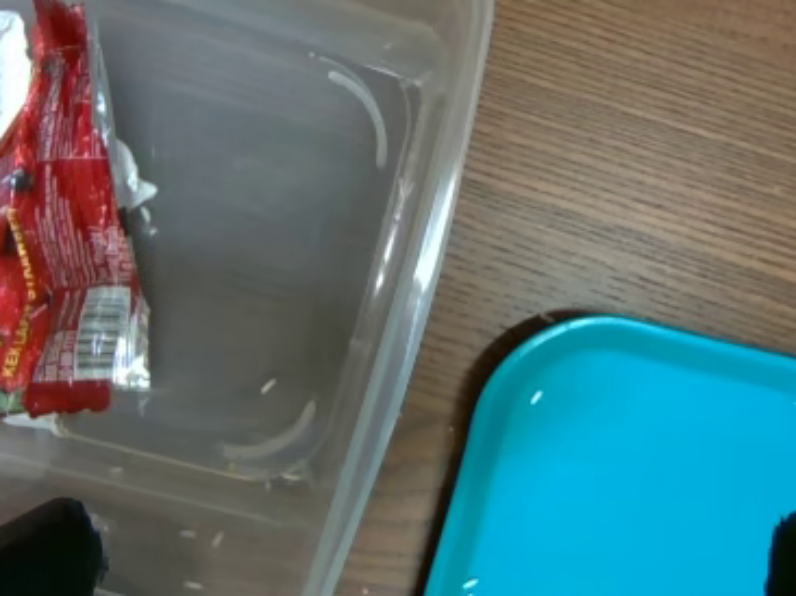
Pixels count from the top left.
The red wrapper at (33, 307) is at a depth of 22 cm.
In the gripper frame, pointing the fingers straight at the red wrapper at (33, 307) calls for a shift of 13 cm left and 3 cm down.
